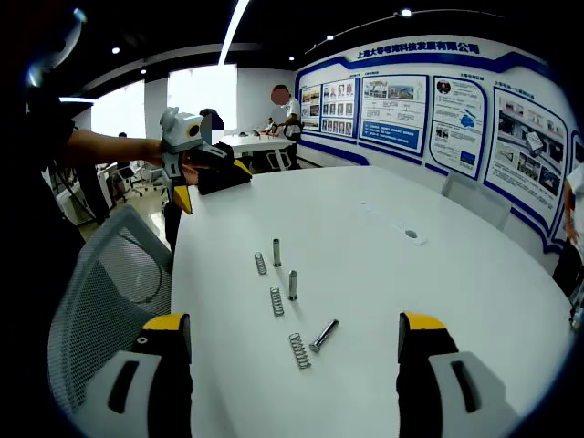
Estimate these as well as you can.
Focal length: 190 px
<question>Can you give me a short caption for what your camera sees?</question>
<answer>Small metal parts laid out between two gripper fingers in a bright workspace.</answer>
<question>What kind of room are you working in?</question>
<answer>It looks like an indoor office or lab with large display panels along one wall.</answer>
<question>As seen in the photo, which lies farther from the camera: the pin near (292,286) or the spot at pixel (424,136)? Answer in a sentence.</question>
<answer>That's the spot at pixel (424,136).</answer>
<question>Please determine how far apart the spot at pixel (243,230) and the pin near (292,286) are. Tell me briefly.</question>
<answer>~24.7 cm</answer>
<question>Which one is closer to the lens, the spot at pixel (243,230) or the spot at pixel (378,265), in this image? Tell me briefly.</question>
<answer>Looks like the spot at pixel (378,265).</answer>
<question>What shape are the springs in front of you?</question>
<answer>They are coiled into narrow cylinders.</answer>
<question>distance from the spot at pixel (172,265) to the spot at pixel (333,126)? Tell me briefly.</question>
<answer>Approximately 362.7 cm.</answer>
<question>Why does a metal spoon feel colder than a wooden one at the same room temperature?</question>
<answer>Metal conducts heat away from your hand faster than wood does.</answer>
